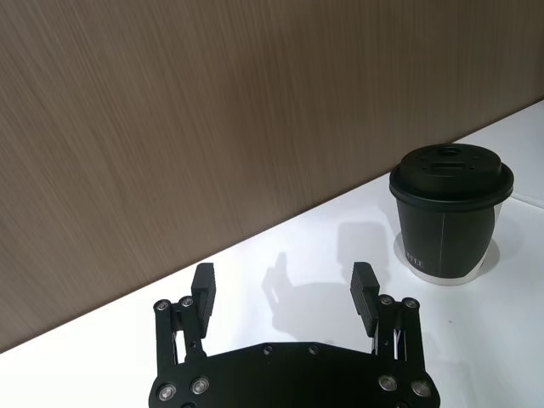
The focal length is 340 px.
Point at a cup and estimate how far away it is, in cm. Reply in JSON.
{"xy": [450, 218], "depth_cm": 24.4}
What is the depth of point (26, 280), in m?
0.328
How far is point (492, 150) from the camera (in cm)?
46.3
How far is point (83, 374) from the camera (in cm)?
28.1
